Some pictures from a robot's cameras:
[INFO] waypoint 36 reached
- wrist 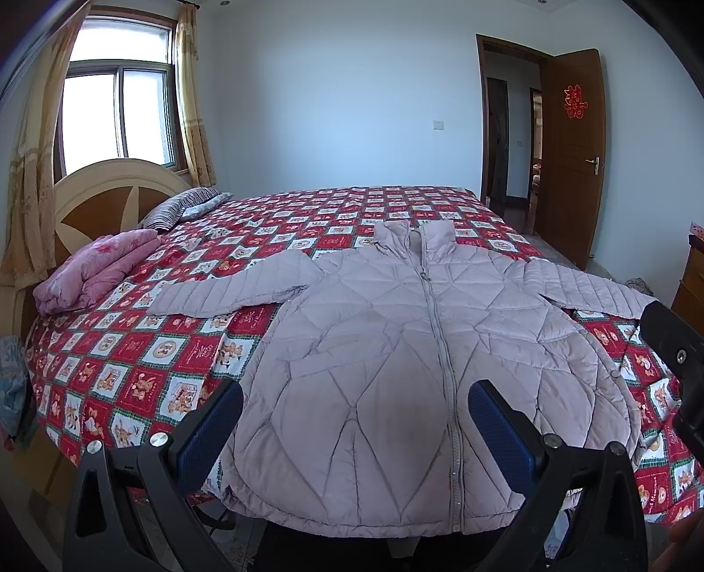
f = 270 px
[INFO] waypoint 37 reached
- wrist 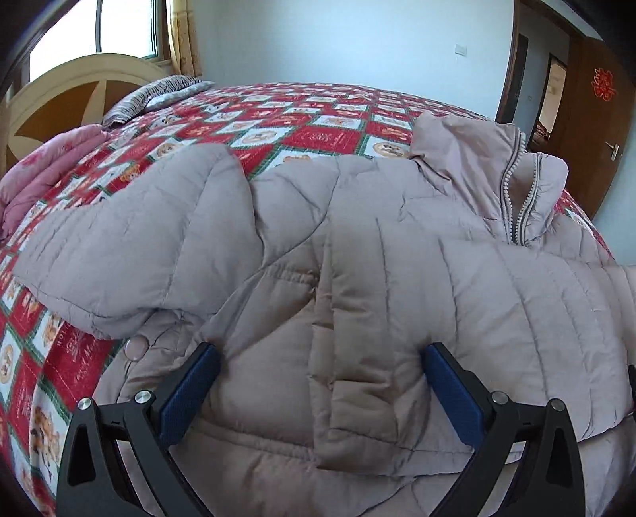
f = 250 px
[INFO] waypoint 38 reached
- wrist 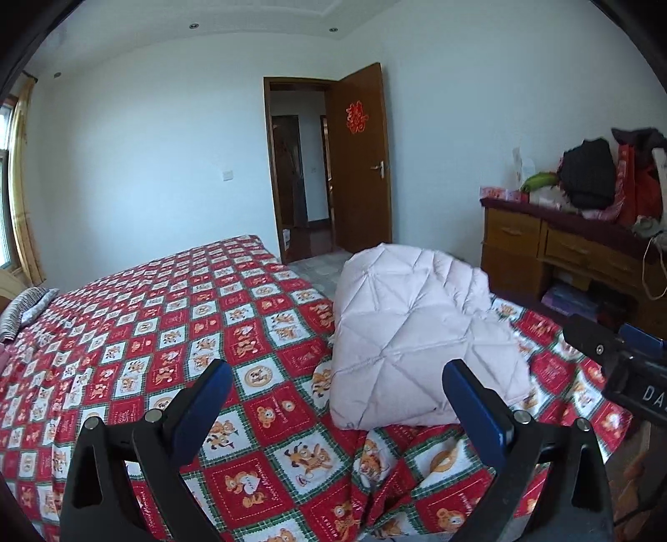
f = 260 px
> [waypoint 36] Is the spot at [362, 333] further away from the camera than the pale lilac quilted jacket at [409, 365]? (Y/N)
Y
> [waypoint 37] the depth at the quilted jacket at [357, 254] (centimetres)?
12.3 cm
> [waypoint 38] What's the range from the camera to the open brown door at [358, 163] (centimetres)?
224.1 cm
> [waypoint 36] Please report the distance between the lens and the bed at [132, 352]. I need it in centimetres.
36.9 cm
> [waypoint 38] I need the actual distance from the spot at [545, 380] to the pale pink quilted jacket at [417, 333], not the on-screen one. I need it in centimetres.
25.1 cm
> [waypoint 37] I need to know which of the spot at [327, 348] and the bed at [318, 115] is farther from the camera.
the bed at [318, 115]
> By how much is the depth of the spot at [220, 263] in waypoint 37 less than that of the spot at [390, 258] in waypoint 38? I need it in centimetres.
31.1 cm
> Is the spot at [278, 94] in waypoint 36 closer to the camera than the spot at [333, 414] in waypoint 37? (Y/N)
N
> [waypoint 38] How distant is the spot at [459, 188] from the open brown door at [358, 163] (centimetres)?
106.5 cm
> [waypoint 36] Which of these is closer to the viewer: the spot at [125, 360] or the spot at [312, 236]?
the spot at [125, 360]
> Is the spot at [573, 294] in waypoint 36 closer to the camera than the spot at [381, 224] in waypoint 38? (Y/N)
Y
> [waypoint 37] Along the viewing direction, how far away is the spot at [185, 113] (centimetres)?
47.3 cm
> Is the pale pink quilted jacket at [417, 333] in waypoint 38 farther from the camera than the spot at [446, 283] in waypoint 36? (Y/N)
N
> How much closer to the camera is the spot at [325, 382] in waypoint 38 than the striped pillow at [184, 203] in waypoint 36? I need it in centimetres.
85.5 cm
